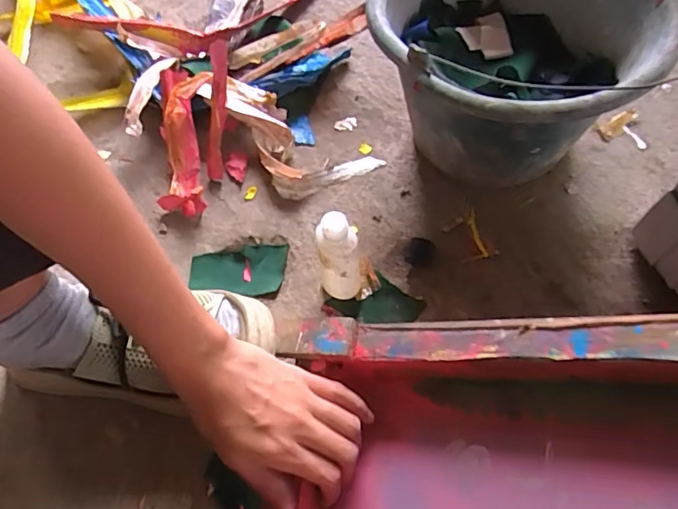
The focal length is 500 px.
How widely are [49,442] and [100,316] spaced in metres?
0.127

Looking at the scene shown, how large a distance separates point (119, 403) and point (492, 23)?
1.622 feet

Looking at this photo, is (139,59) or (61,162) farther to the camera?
(139,59)

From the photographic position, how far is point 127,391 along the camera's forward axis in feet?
1.281

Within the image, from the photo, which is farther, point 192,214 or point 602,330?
point 192,214

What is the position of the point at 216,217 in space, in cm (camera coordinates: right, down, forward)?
(-12.6, -3.8, 51.5)

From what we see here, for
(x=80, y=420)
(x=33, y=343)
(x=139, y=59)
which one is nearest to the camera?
(x=33, y=343)

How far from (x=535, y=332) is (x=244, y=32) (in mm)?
538

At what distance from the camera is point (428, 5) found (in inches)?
19.95

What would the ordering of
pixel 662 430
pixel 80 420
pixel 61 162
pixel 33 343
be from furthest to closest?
pixel 80 420 → pixel 33 343 → pixel 662 430 → pixel 61 162

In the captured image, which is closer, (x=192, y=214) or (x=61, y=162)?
(x=61, y=162)

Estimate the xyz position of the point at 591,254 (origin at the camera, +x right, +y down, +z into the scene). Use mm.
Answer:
(237, 0, 470)

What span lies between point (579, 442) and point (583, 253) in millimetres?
215

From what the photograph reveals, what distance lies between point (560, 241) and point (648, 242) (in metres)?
0.072

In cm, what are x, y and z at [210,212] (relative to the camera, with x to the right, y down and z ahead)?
(-13.3, -4.3, 51.6)

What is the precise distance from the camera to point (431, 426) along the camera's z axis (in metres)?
0.352

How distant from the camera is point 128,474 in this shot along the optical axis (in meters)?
0.392

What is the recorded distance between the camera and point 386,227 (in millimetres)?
497

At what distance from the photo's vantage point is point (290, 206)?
52.0 centimetres

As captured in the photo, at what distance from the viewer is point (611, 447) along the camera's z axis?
30.0 centimetres

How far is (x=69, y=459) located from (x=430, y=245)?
0.351m

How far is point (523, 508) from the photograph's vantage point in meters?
0.308

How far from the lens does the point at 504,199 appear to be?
496 millimetres
